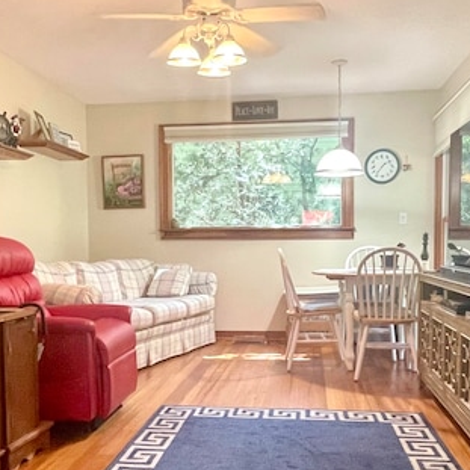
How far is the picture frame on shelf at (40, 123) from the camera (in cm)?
432.2
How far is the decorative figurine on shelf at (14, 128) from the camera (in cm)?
398.0
